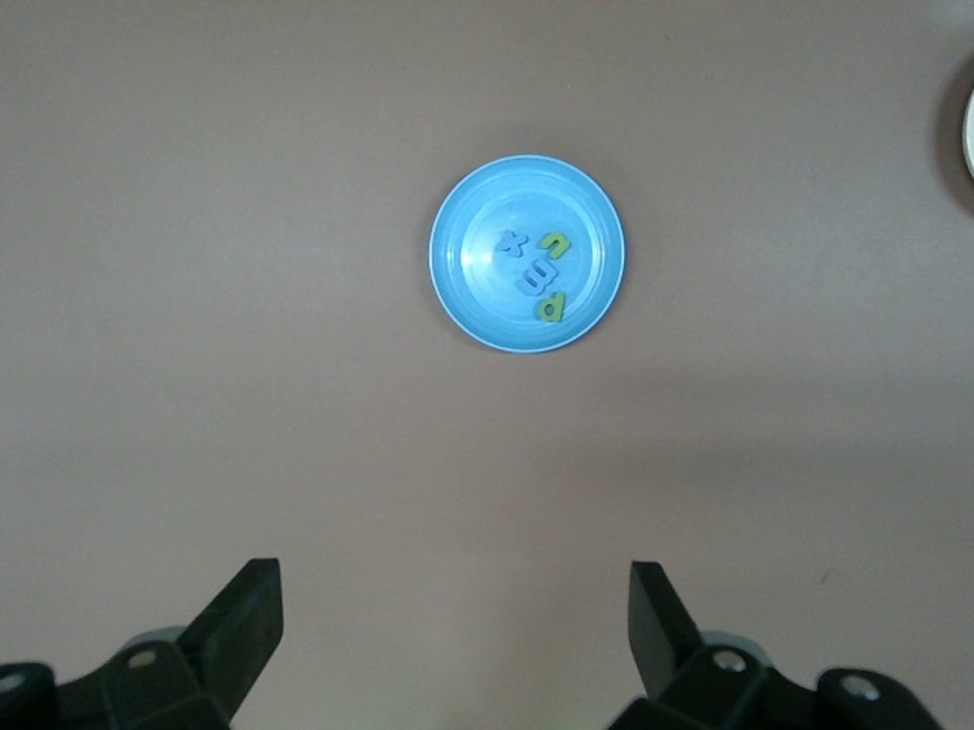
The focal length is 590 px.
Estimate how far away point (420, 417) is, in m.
0.65
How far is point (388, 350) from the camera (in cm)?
64.4
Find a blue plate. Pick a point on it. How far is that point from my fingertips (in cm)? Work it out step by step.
Where the fingertips would meet: at (454, 594), depth ≈ 16.4 cm
Blue plate: at (525, 242), depth ≈ 61.8 cm
Forward = object depth - fingertip depth = 61.8 - 16.4 = 45.4 cm
Right of the fingertips ≈ 4.6 cm
Down from the fingertips ≈ -19.7 cm
Total distance = sqrt(forward^2 + right^2 + down^2) = sqrt(45.4^2 + 4.6^2 + (-19.7)^2) = 49.7 cm
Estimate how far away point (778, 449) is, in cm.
63.9
